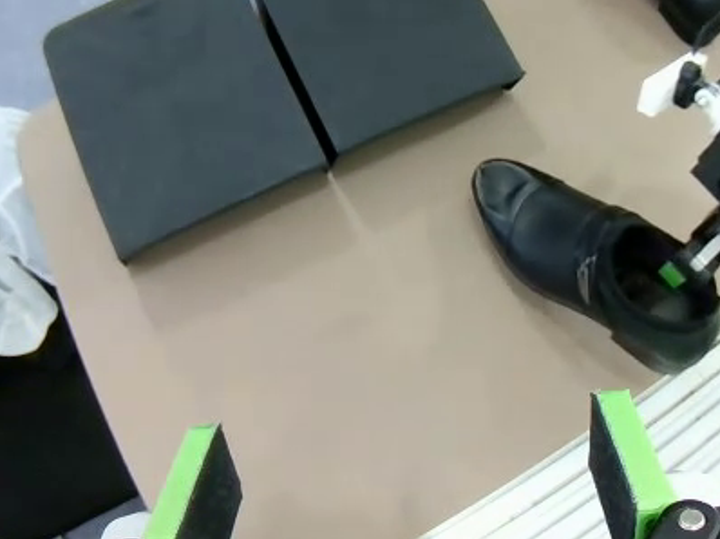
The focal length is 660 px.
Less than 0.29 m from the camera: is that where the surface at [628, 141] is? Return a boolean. False
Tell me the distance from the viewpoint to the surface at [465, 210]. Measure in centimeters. Roughly 65.1 cm
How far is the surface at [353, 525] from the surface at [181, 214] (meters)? Roughly 0.318 m
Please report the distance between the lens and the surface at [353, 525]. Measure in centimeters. Roughly 55.6 cm
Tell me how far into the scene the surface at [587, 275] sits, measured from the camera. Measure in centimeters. Roughly 51.0 cm
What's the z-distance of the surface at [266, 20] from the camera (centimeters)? Roughly 63.3 cm
